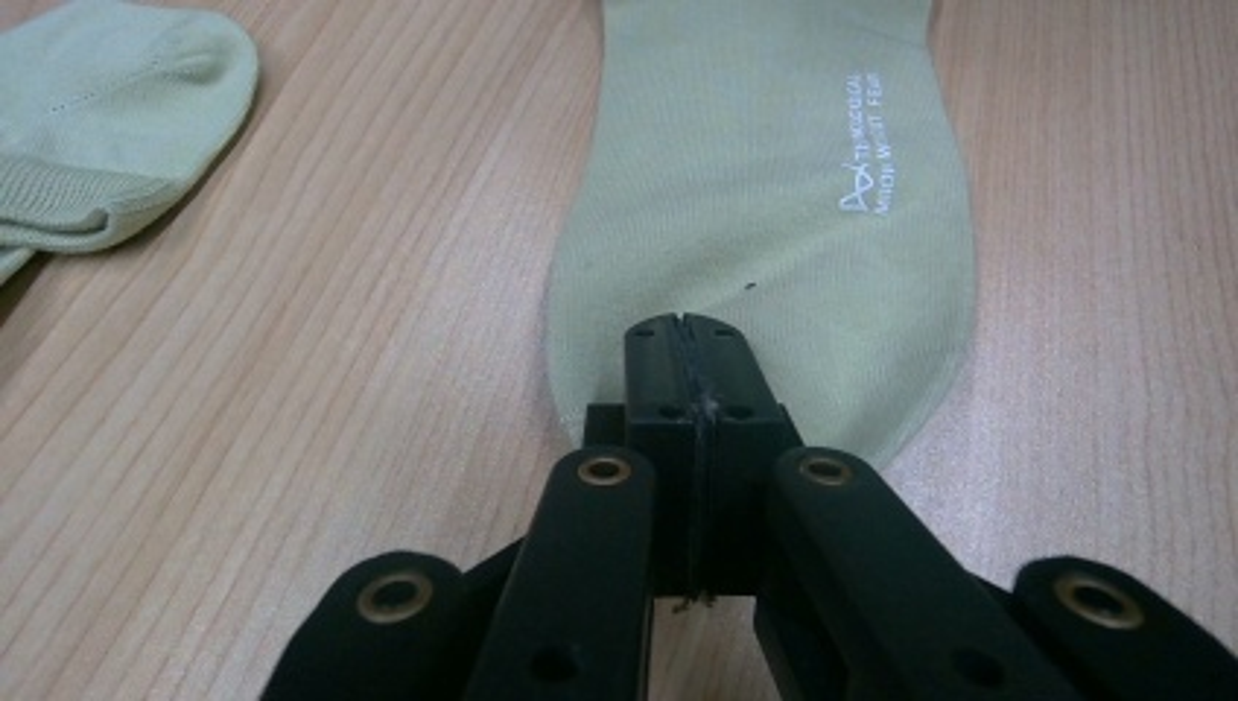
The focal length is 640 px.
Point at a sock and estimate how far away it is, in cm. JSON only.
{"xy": [772, 217], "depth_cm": 11.2}
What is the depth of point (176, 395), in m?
0.124
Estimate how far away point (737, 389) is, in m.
0.081
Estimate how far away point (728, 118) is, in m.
0.142
